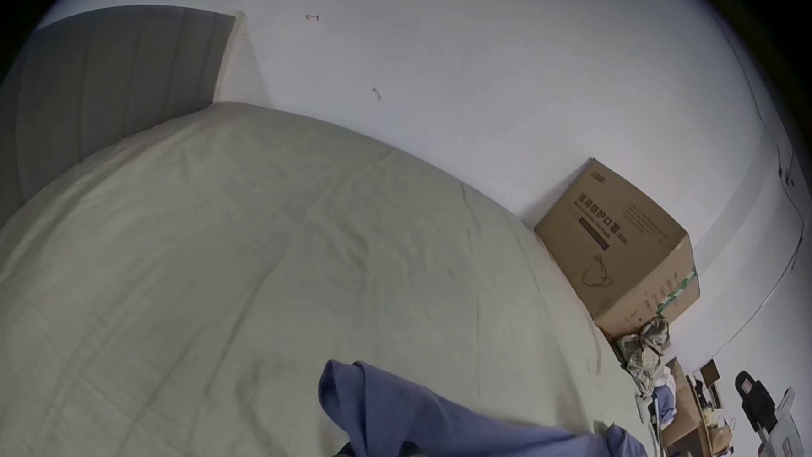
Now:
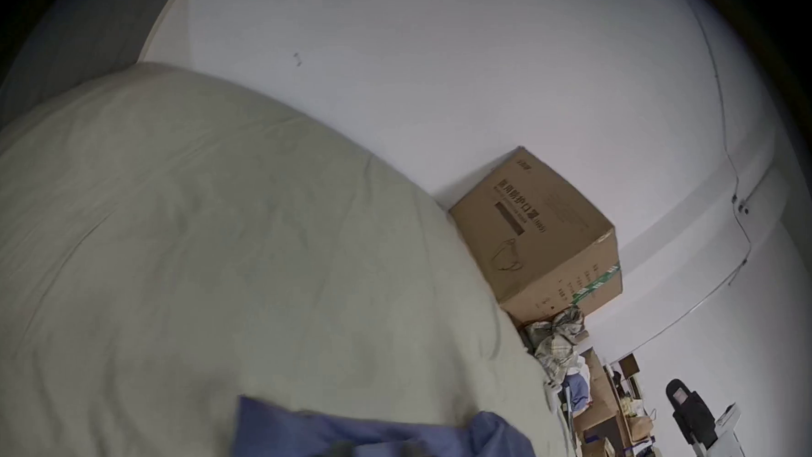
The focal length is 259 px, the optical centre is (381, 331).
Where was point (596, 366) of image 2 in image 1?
[680, 376]
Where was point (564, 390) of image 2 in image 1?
[653, 402]
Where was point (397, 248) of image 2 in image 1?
[514, 277]
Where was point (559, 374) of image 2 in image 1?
[648, 386]
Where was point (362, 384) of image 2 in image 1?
[521, 399]
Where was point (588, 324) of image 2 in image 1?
[672, 333]
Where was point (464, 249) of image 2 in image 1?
[557, 268]
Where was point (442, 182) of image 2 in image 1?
[526, 201]
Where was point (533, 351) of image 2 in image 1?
[626, 365]
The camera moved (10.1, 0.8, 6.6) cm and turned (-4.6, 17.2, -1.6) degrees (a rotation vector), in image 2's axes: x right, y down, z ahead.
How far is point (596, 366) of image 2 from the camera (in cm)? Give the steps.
Same point in image 1: (680, 376)
Lens distortion: too large to triangulate
Depth by eye ≈ 140.4 cm
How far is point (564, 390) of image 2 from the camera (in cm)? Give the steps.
Same point in image 1: (653, 402)
Lens distortion: too large to triangulate
Depth by eye ≈ 87.4 cm
